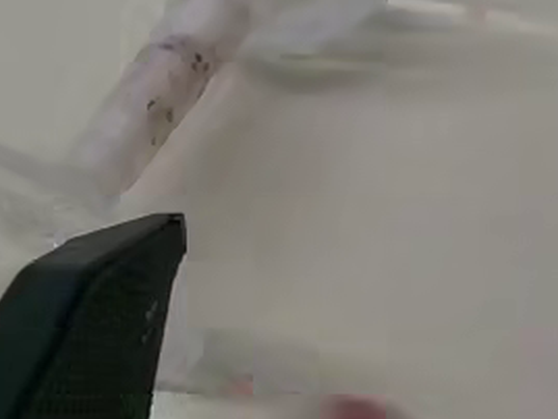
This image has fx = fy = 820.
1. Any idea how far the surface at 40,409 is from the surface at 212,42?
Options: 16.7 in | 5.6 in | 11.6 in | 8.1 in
5.6 in
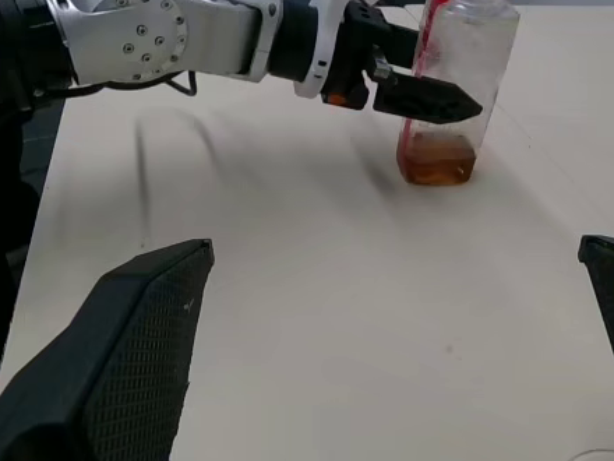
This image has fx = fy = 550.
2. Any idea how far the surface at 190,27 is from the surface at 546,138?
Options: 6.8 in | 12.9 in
12.9 in
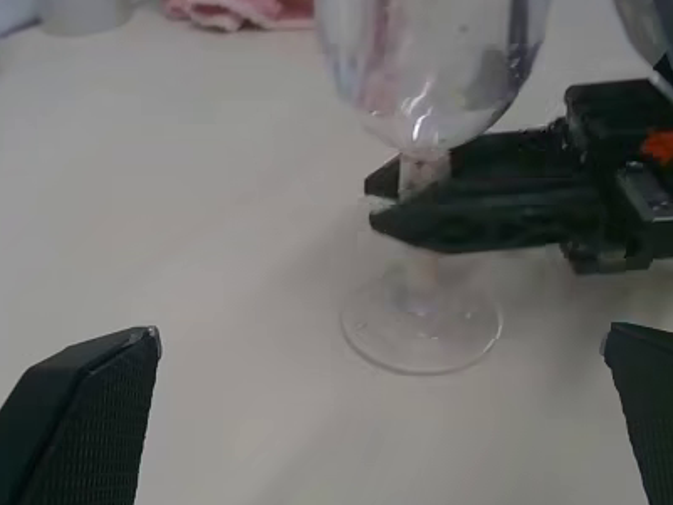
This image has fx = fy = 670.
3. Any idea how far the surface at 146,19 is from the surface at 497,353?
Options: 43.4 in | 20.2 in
20.2 in
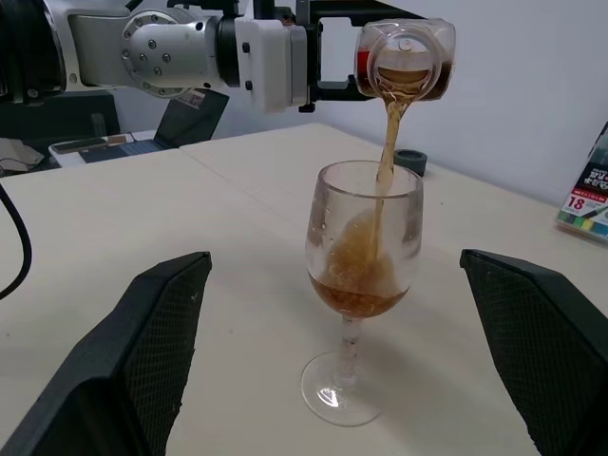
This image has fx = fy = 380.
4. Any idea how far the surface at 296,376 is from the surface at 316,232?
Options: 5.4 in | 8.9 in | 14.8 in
5.4 in
